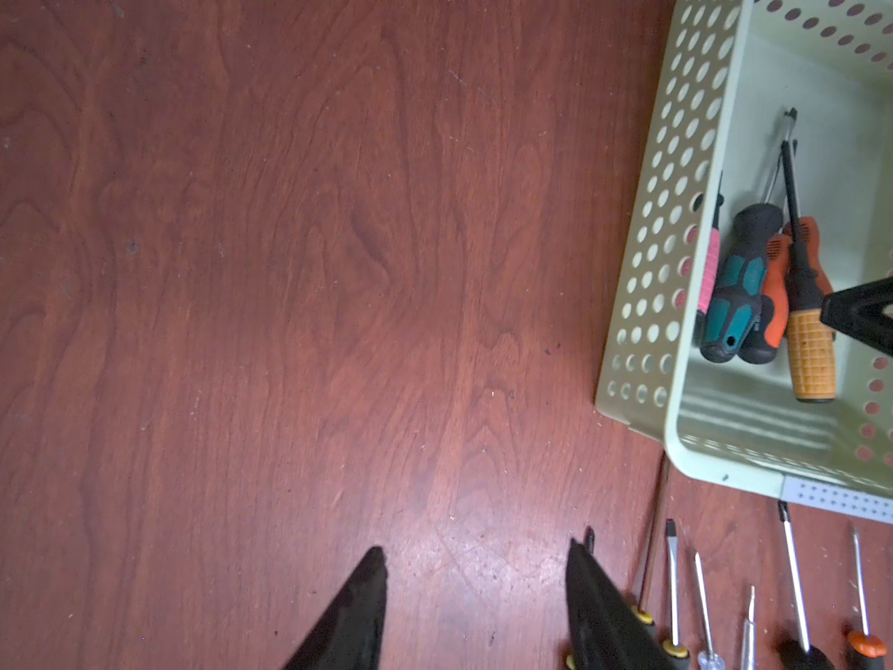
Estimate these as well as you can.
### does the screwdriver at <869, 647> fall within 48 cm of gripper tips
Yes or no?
Yes.

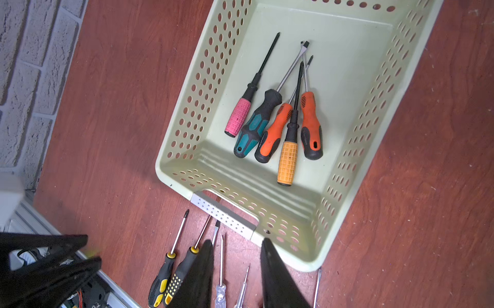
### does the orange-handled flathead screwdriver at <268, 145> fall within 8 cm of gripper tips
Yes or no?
No.

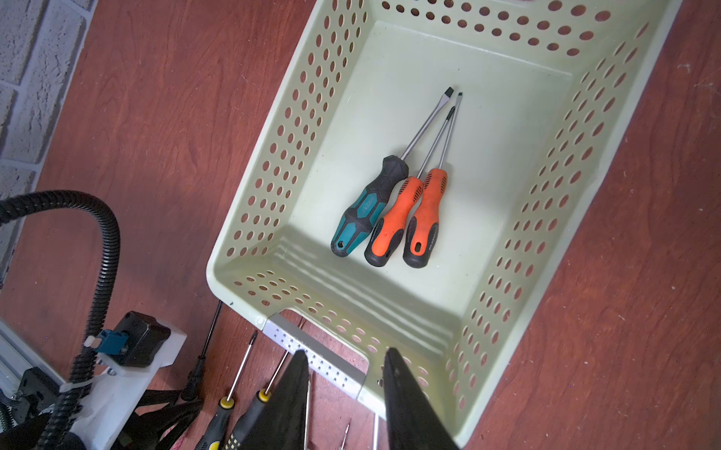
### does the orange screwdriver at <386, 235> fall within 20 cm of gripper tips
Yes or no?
Yes.

